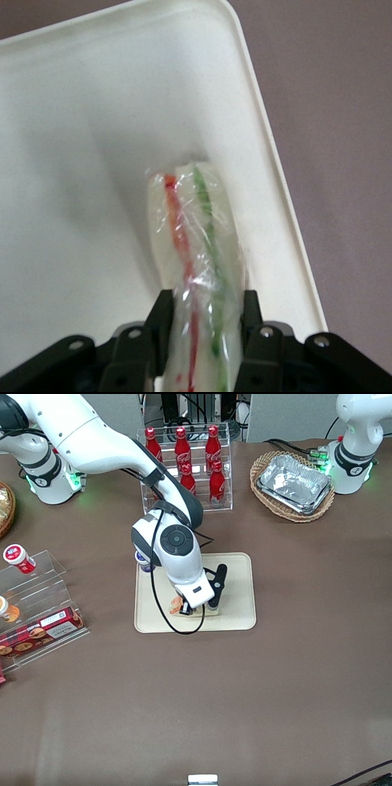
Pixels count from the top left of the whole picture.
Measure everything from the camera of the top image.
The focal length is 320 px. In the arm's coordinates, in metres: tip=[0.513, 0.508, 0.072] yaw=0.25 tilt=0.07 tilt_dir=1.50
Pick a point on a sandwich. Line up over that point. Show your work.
Sandwich: pixel (196, 254)
Spot straight below the gripper: (211, 304)
Error right in the image ≈ -0.007 m
Error up in the image ≈ 0.026 m
Image right, in the arm's axes = (cos(yaw), sin(yaw)) = (cos(0.25), sin(0.25)) = (0.969, 0.247)
Image up, in the arm's axes = (-sin(yaw), cos(yaw)) = (-0.247, 0.969)
Move = error right · image right + error up · image up = -0.007 · (0.969, 0.247) + 0.026 · (-0.247, 0.969) = (-0.013, 0.023) m
Goal = tip + move = (0.513, 0.508) + (-0.013, 0.023) = (0.500, 0.531) m
Length of the move = √((-0.013)² + 0.023²) = 0.026 m
Already lined up (within 0.02 m)? 0.026 ≥ 0.02, so no
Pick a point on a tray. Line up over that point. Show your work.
Tray: pixel (64, 147)
Spot straight below the gripper: (211, 304)
Error right in the image ≈ -0.106 m
Error up in the image ≈ 0.086 m
Image right, in the arm's axes = (cos(yaw), sin(yaw)) = (cos(0.25), sin(0.25)) = (0.969, 0.247)
Image up, in the arm's axes = (-sin(yaw), cos(yaw)) = (-0.247, 0.969)
Move = error right · image right + error up · image up = -0.106 · (0.969, 0.247) + 0.086 · (-0.247, 0.969) = (-0.124, 0.057) m
Goal = tip + move = (0.513, 0.508) + (-0.124, 0.057) = (0.389, 0.565) m
Length of the move = √((-0.124)² + 0.057²) = 0.136 m
Already lined up (within 0.02 m)? 0.136 ≥ 0.02, so no
